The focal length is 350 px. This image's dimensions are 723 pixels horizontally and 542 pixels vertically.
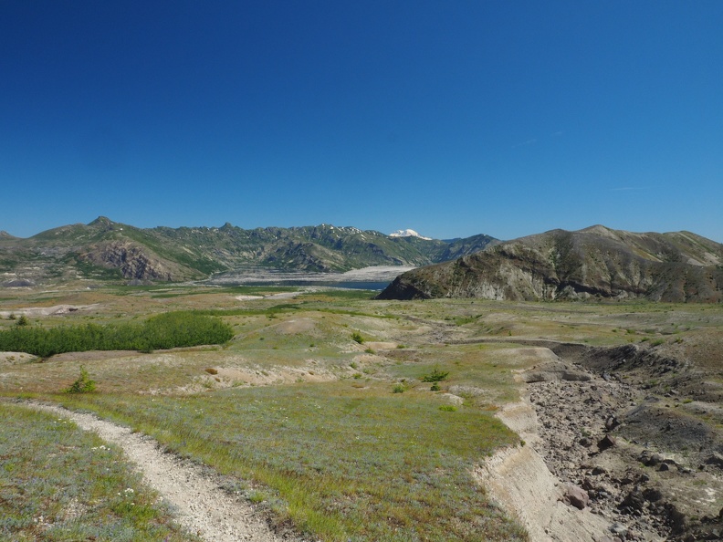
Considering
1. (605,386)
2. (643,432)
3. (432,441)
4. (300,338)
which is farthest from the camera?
(300,338)

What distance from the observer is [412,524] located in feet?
46.5

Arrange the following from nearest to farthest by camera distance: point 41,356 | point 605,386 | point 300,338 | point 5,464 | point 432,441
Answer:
point 5,464 → point 432,441 → point 605,386 → point 41,356 → point 300,338

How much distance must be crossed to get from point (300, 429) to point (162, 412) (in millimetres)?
9243

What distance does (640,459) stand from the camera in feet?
84.1

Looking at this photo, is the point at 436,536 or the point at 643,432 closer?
the point at 436,536

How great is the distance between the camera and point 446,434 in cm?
2612

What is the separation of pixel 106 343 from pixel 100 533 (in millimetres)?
62647

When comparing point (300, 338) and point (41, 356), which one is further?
point (300, 338)

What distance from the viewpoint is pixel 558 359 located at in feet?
191

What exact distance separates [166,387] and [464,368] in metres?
40.0

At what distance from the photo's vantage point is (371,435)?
24812mm

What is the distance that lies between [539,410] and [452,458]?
22138 millimetres

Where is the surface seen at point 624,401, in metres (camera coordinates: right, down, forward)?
(29.09, 14.47, 38.94)

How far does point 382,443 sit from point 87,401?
20.9m

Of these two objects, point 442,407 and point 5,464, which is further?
point 442,407

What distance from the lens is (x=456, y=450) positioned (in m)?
23.0

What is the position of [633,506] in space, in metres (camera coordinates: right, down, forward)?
(16.28, 14.10, 21.06)

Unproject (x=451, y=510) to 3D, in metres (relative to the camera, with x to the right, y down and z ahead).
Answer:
(4.05, 10.80, 15.89)

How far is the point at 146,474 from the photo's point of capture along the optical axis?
1440cm

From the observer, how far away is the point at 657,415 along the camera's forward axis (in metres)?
30.3

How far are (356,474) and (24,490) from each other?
12857 mm

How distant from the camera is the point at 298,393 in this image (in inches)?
1442
